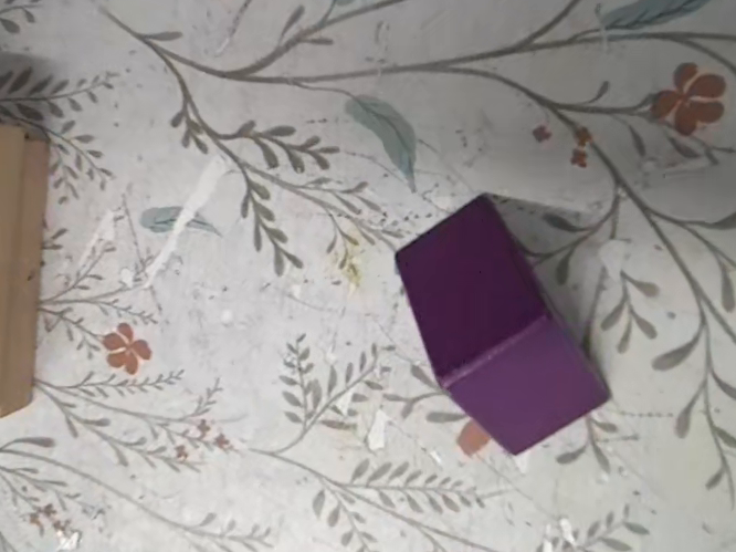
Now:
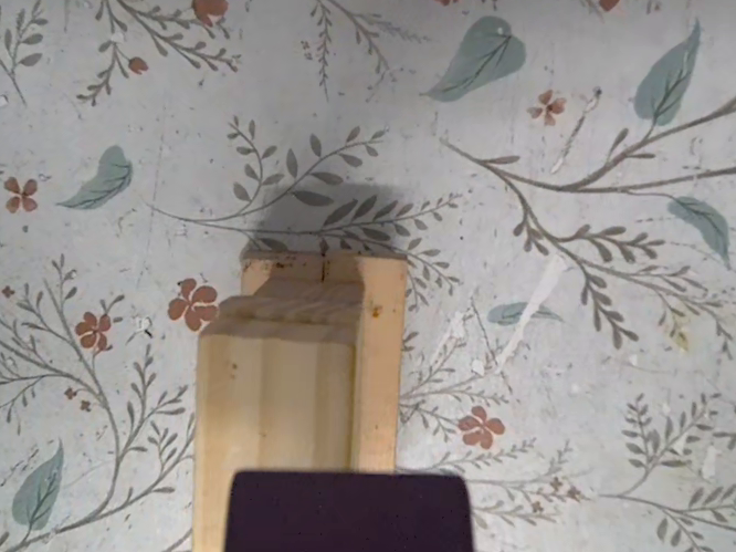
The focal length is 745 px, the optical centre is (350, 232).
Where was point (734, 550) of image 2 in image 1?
[401, 544]
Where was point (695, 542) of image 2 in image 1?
[356, 526]
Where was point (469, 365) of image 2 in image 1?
[117, 274]
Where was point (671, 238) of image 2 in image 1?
[347, 145]
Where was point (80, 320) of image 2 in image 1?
out of view
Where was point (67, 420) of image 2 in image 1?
out of view
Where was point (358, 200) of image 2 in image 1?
[14, 72]
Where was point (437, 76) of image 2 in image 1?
out of view
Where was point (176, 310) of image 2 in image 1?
out of view
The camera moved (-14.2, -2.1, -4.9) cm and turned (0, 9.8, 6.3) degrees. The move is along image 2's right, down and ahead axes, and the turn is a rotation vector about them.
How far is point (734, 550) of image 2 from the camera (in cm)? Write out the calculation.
In image 1: (401, 544)
Lens distortion: small, but non-square pixels can throw off triangulation
Depth ≈ 25.1 cm
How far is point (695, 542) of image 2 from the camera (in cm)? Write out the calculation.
In image 1: (356, 526)
Lens distortion: small, but non-square pixels can throw off triangulation
Depth ≈ 25.1 cm
